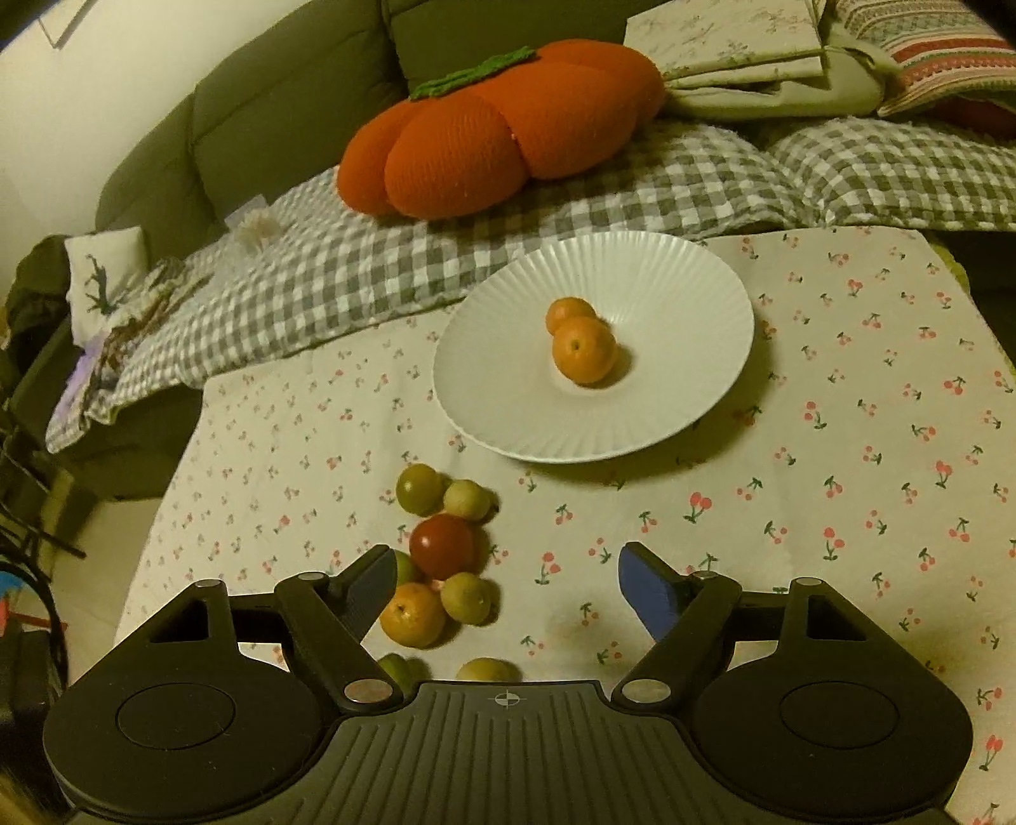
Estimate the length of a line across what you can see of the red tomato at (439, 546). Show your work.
True span ≈ 4.0 cm
Edge pixels: (411, 554), (479, 537)
Span in pixels = √((479 − 411)² + (554 − 537)²) = 70 px
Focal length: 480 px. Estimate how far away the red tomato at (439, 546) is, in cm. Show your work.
Distance = focal length × true span ÷ span in pixels = 480 × 4.0 ÷ 70 = 27.4 cm
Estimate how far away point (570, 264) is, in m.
0.354
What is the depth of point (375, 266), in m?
0.434
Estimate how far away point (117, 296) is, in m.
0.928
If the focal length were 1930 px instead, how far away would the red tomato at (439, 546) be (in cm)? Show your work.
Distance = focal length × true span ÷ span in pixels = 1930 × 4.0 ÷ 70 = 110.3 cm
